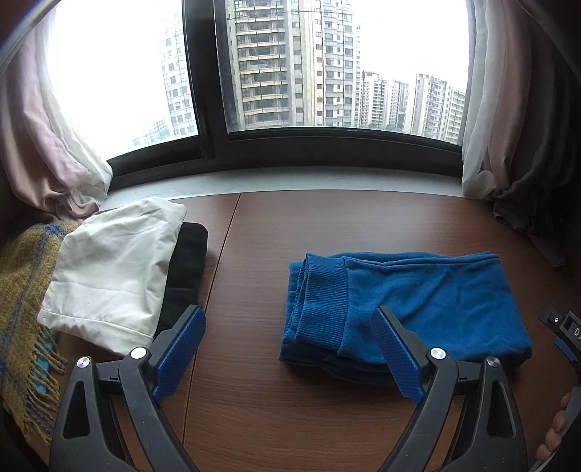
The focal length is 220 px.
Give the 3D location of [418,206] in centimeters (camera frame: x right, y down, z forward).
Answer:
(26.9, -8.4, 39.9)

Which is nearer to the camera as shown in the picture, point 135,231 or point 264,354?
point 264,354

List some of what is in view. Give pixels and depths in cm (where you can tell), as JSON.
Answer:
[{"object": "ribbed band", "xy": [319, 294]}, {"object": "fringed mustard scarf", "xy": [25, 291]}, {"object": "brown wooden tabletop", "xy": [326, 218], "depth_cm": 37.4}]

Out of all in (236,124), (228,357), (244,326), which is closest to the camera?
(228,357)

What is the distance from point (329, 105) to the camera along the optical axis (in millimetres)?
460

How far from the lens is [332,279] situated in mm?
198

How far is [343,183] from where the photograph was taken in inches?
18.13

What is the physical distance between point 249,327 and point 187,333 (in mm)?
159

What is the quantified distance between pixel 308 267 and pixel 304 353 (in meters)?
0.078

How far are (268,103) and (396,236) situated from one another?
1.380ft

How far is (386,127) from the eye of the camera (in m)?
0.484

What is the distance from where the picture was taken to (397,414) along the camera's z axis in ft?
0.502

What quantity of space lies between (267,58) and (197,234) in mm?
433

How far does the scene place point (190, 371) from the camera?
19.6cm

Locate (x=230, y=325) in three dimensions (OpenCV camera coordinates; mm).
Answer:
(-66, 92, 239)

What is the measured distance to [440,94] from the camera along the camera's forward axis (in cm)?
39.1

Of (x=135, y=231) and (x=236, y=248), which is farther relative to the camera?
(x=236, y=248)

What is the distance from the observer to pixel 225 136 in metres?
0.470
